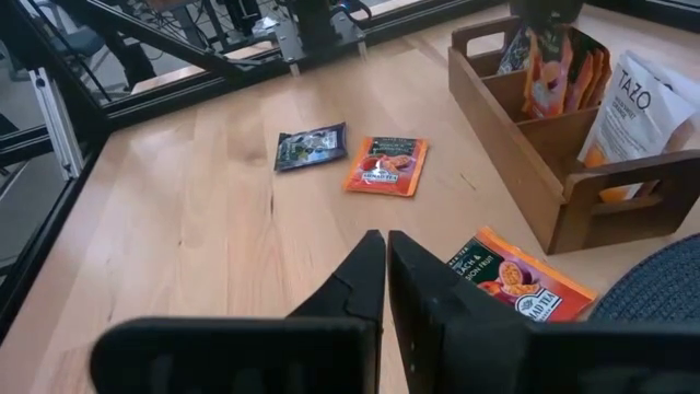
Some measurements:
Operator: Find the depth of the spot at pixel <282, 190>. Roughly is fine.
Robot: 34 cm
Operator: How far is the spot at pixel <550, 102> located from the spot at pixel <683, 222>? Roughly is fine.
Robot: 12 cm
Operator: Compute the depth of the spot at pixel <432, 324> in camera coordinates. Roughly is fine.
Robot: 6 cm
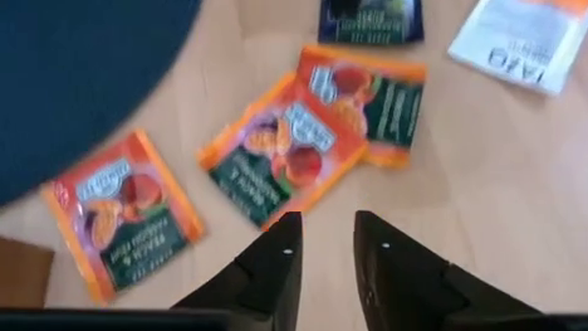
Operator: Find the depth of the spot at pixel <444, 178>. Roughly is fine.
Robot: 22 cm
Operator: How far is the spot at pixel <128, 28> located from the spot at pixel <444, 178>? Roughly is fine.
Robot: 22 cm
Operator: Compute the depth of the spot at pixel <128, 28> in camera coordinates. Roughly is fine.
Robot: 27 cm
